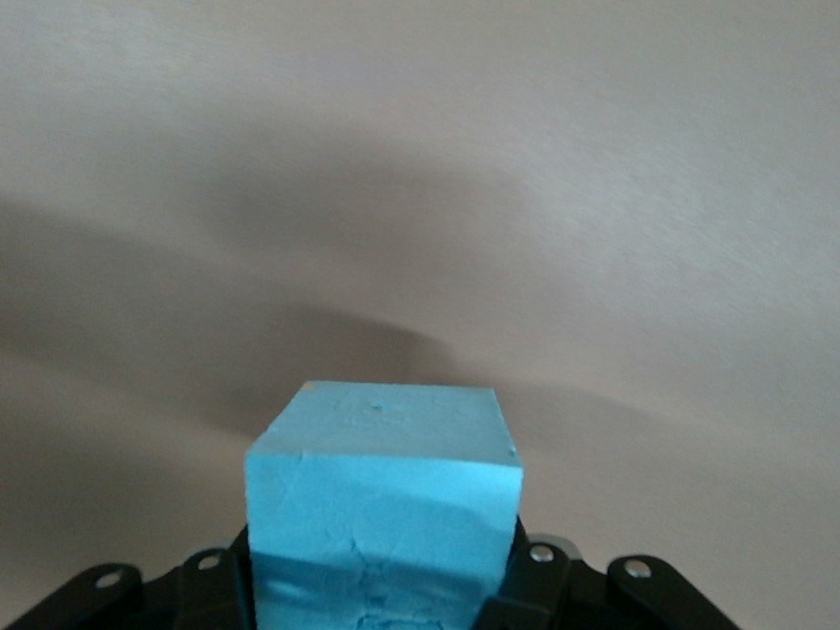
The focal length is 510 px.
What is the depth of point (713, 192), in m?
0.195
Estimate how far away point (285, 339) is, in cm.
22.4
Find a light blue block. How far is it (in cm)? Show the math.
Pixel: (383, 488)
Edges: (247, 505), (517, 505)
Size in the image = 517 - 247 = 270 px
Real size ≈ 5.8 cm
Distance = focal length × real size / size in the image = 510 × 5.8 / 270 = 11.0 cm
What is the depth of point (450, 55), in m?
0.191
